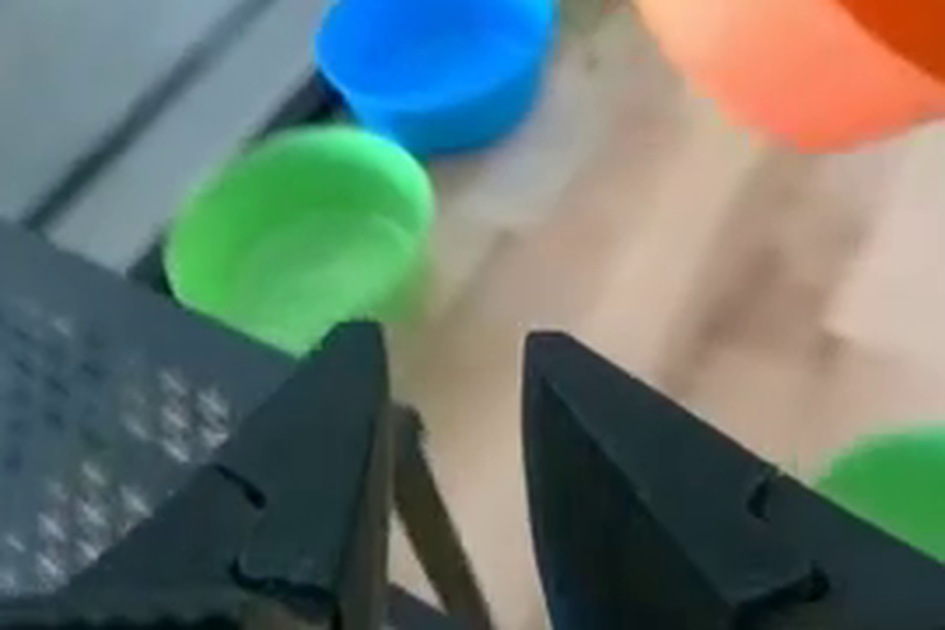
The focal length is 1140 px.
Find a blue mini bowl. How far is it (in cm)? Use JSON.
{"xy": [439, 29], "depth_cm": 60.3}
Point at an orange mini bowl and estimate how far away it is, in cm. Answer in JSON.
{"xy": [834, 33], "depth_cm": 25.3}
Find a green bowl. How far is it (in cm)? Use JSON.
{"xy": [299, 236], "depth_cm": 54.5}
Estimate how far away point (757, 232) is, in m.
0.486
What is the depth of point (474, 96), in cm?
53.9
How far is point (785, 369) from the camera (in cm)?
43.7
